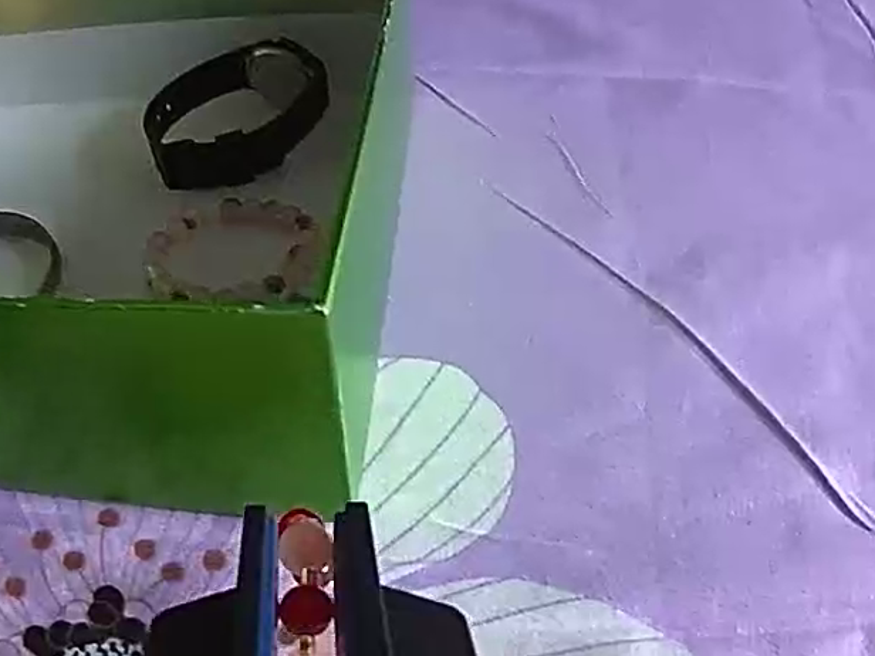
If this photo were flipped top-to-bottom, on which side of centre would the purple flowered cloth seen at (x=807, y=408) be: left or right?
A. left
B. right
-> B
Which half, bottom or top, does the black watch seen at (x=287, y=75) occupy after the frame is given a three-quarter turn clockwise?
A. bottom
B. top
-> A
